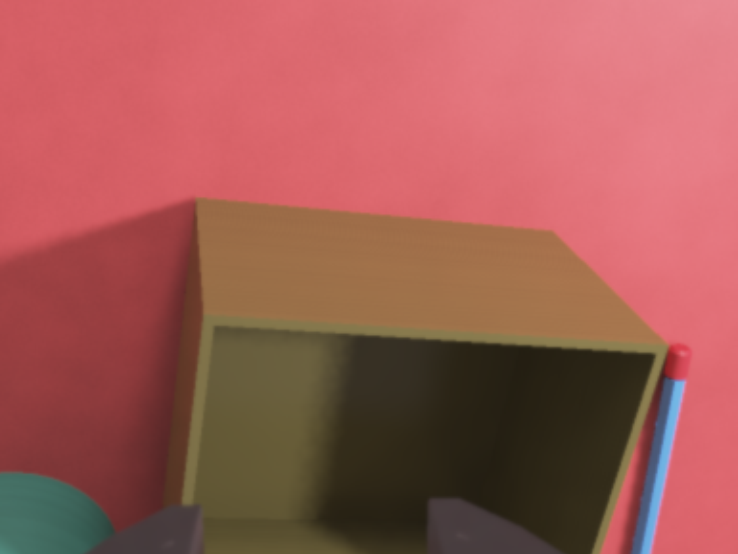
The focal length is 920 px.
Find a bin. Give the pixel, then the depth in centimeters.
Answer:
(390, 413), 29.7 centimeters

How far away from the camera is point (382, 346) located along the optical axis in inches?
11.27

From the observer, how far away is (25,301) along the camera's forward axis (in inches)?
10.26

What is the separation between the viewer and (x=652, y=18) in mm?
262

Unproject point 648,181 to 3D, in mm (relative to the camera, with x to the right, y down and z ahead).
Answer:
(86, -30, 284)

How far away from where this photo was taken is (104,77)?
239 mm

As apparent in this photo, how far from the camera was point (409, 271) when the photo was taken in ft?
0.767

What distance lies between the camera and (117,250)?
259 millimetres

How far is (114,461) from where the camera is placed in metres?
0.288

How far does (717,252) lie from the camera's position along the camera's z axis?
30.0 centimetres

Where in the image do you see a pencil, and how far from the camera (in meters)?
[658, 462], 0.324 meters
